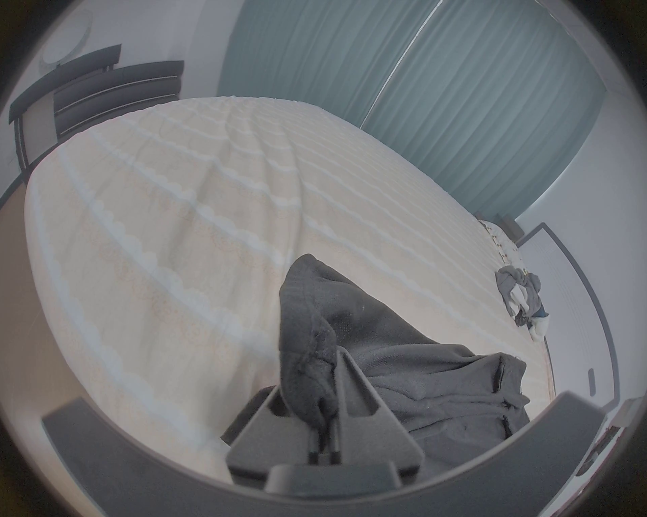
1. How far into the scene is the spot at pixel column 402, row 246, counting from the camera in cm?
28.1
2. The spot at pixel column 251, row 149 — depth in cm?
25.7
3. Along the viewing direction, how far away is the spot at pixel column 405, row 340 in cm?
14.8
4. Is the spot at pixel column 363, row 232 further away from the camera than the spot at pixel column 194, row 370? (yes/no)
Yes
